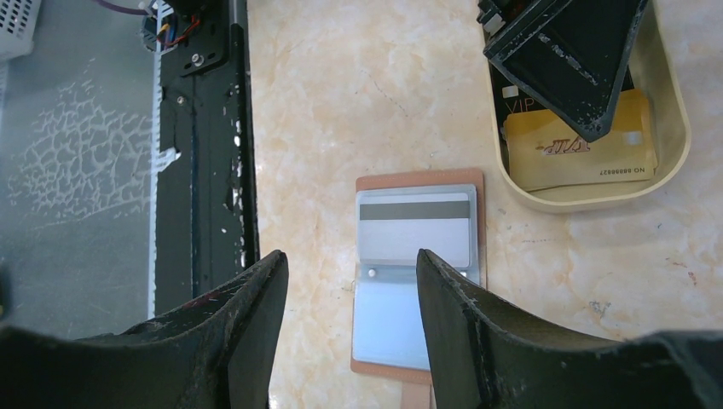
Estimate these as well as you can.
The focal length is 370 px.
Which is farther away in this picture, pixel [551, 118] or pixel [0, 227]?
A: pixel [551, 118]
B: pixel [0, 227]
B
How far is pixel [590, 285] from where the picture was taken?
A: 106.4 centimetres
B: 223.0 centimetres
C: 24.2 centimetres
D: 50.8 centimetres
C
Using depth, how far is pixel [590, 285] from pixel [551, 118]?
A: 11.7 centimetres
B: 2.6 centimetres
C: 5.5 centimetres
A
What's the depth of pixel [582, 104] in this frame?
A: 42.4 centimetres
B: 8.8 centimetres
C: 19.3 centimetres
C
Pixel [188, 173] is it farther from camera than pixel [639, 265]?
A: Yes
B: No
A
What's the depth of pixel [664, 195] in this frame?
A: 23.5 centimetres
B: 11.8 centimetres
A
